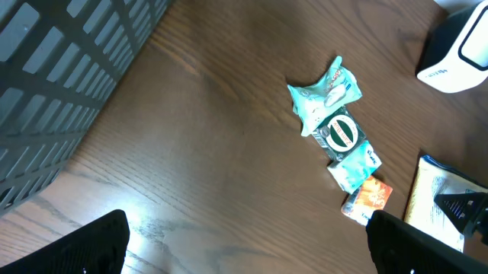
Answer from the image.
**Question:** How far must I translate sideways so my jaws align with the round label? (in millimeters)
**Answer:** 148 mm right

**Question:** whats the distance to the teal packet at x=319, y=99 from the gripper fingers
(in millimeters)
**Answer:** 295 mm

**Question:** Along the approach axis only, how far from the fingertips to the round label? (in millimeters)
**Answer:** 268 mm

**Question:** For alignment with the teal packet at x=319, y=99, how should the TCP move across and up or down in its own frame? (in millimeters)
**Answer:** 105 mm right / 35 mm down

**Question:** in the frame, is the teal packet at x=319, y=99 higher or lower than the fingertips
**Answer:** higher

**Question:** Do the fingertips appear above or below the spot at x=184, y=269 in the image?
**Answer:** above

